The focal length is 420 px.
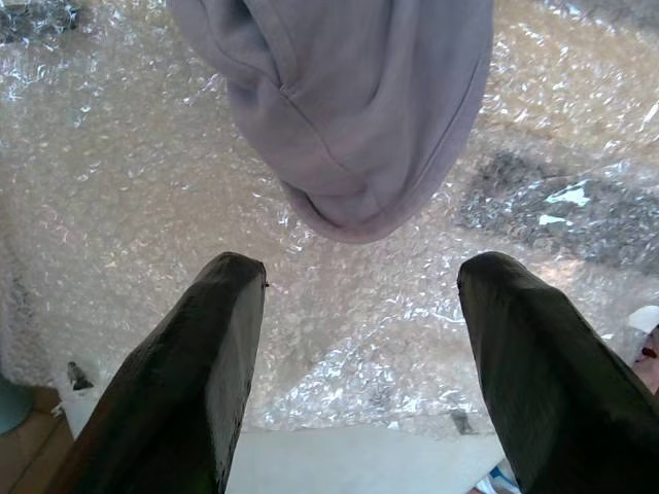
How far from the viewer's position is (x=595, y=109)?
189 millimetres

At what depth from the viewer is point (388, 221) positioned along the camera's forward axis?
0.207m

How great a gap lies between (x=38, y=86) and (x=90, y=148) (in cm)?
3.9

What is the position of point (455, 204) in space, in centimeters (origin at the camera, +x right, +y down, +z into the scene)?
(6.3, -1.9, 21.2)

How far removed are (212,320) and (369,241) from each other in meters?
0.154

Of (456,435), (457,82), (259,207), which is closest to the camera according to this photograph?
(457,82)

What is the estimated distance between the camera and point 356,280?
228 millimetres

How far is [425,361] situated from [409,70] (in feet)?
0.535

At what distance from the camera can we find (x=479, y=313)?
9.4 cm

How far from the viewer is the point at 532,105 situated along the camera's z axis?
0.619 feet

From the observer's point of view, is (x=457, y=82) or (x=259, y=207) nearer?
(x=457, y=82)

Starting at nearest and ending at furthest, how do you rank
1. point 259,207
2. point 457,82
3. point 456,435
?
point 457,82, point 259,207, point 456,435

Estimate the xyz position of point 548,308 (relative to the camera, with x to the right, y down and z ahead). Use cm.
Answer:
(3.7, 1.1, 7.1)

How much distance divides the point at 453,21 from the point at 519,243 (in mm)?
116

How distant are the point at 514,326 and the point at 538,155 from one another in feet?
0.503

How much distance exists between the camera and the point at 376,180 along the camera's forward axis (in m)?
0.196

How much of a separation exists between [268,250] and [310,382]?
92 mm

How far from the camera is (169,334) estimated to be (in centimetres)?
6.5

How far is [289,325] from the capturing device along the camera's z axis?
0.244 meters

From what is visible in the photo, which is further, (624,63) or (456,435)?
(456,435)

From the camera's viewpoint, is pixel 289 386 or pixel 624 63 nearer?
pixel 624 63

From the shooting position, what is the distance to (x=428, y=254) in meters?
0.225

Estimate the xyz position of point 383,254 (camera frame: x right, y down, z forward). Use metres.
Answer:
(0.028, 0.007, 0.223)
